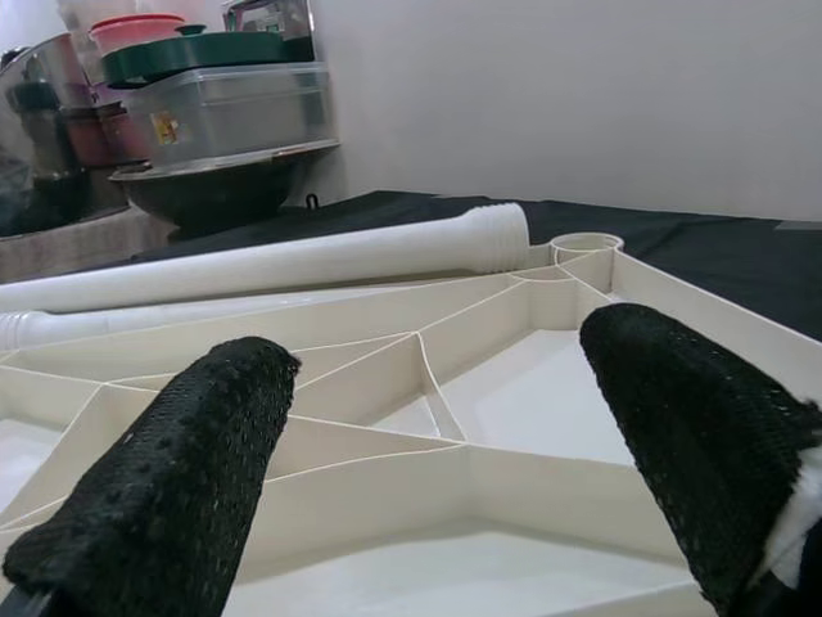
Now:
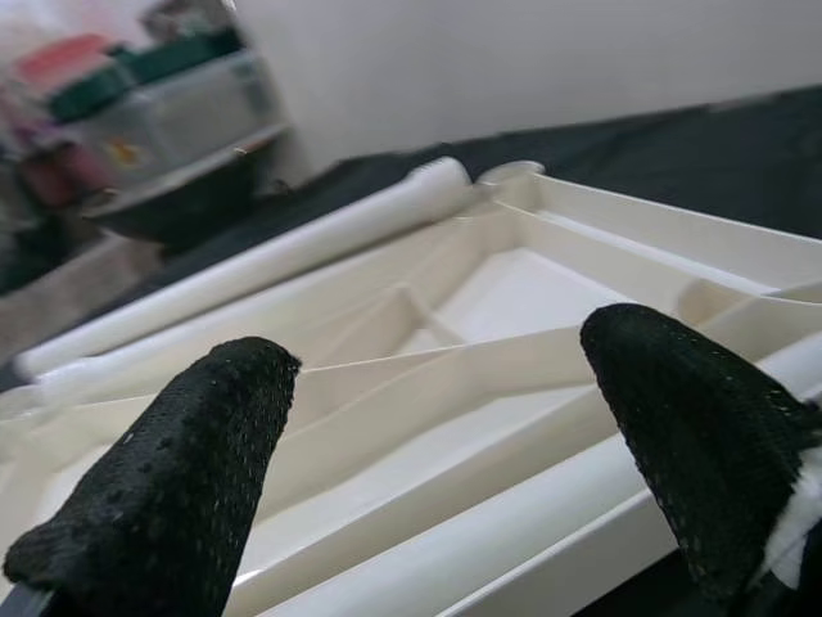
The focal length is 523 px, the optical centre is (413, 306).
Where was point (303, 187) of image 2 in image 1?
[334, 206]
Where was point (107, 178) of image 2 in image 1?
[147, 151]
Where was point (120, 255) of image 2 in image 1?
[133, 226]
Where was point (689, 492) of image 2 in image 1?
on the gripper
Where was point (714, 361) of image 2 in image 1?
on the gripper
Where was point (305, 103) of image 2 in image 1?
[357, 126]
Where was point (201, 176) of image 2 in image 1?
[236, 169]
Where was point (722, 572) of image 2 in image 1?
on the gripper
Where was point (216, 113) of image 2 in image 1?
[268, 114]
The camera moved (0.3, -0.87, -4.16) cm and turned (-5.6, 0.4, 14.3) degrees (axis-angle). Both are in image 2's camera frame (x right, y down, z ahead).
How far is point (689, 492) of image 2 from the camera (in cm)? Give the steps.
Match in image 1: it moves with the camera, so can't triangulate
Estimated depth ≈ 7.2 cm
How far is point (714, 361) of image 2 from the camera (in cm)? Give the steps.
Match in image 1: it moves with the camera, so can't triangulate
Estimated depth ≈ 7.0 cm
